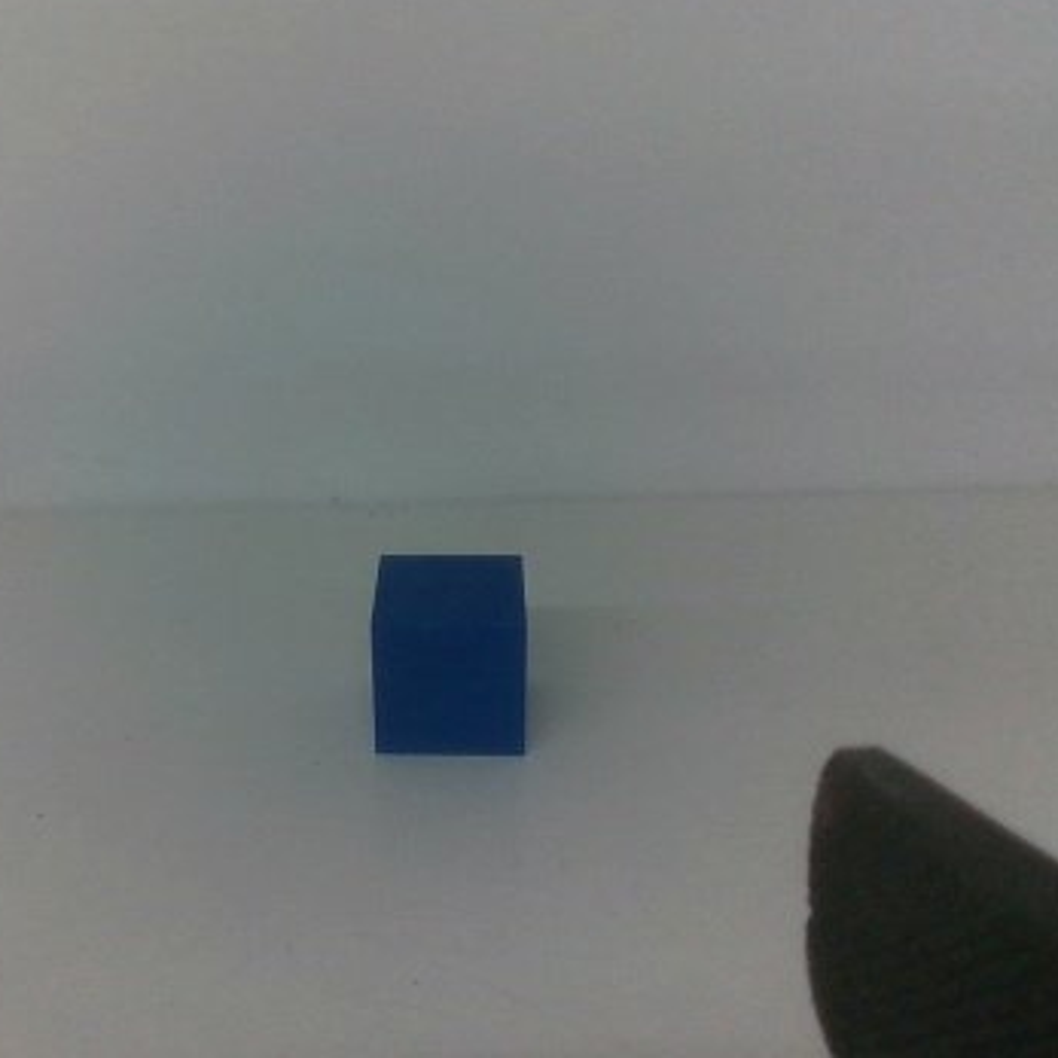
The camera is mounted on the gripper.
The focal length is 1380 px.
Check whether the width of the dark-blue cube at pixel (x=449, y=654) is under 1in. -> no
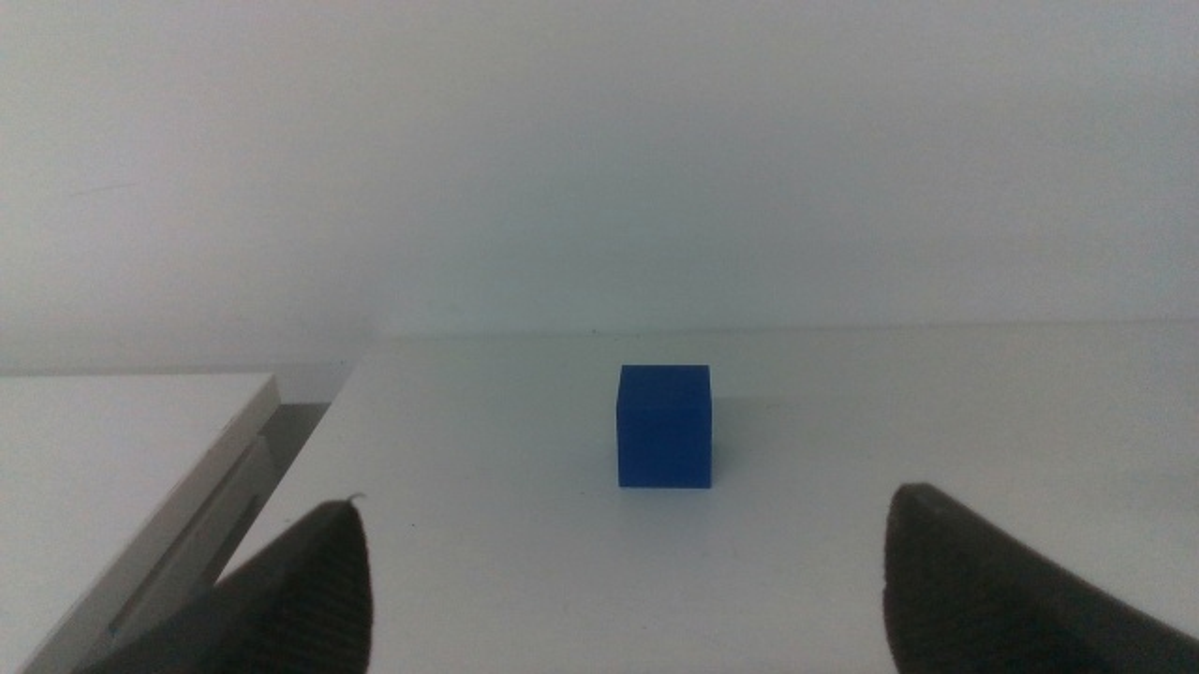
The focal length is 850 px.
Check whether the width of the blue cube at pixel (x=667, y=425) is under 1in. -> no
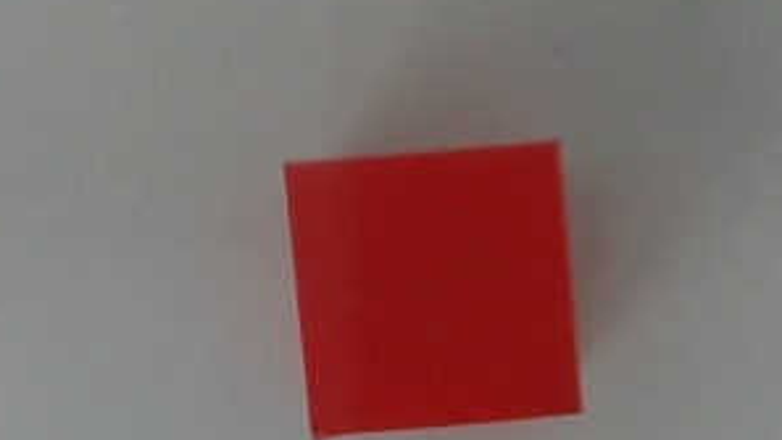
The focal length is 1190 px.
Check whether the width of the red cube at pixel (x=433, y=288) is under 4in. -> yes
